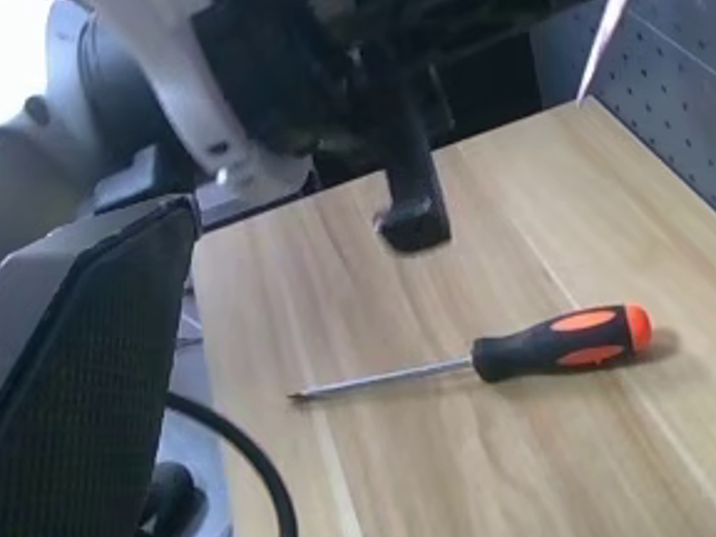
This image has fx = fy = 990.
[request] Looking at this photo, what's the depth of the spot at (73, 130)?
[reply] 22.3cm.
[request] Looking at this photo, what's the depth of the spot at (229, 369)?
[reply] 52.7cm.
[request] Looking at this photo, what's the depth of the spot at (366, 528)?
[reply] 42.2cm.
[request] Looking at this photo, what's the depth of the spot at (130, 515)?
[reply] 8.7cm.
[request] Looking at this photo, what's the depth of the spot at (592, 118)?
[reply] 62.9cm.
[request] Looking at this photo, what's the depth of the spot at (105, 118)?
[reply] 22.4cm.
